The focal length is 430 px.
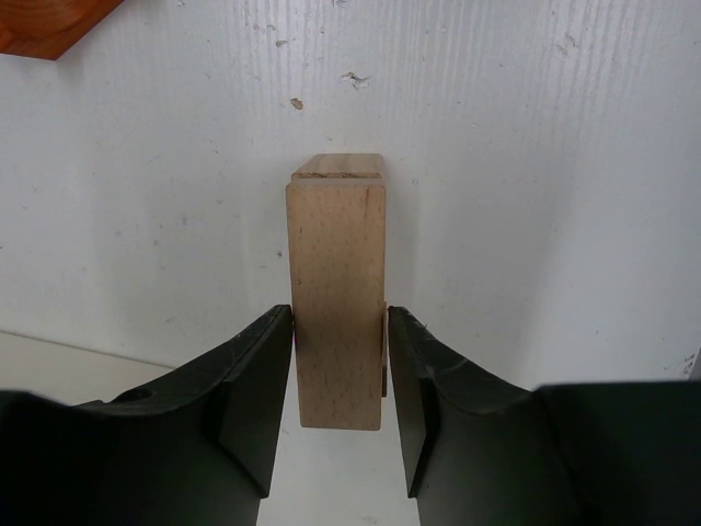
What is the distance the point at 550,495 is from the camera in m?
0.035

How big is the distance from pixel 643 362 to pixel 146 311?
0.264 metres

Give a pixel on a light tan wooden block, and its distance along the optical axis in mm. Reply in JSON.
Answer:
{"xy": [336, 296], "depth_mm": 137}

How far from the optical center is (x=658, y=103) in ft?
0.581

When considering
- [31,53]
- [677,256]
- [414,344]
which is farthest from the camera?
[677,256]

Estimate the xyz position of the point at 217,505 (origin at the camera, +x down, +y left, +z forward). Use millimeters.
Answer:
(43, 25, 77)

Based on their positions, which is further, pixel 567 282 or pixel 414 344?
pixel 567 282

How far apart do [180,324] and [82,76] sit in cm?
12.6

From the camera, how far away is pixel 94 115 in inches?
7.61

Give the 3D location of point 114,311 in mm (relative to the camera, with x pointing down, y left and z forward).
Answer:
(23, 129, 230)

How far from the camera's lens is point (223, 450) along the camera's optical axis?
7.7 cm

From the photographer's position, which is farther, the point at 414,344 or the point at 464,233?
the point at 464,233

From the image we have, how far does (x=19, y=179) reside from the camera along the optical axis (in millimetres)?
206

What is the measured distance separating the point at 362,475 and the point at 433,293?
0.128 meters

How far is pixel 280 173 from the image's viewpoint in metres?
0.198

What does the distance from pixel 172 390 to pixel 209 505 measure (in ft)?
0.069

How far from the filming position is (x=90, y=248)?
0.217m

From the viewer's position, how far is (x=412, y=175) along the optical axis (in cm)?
19.4
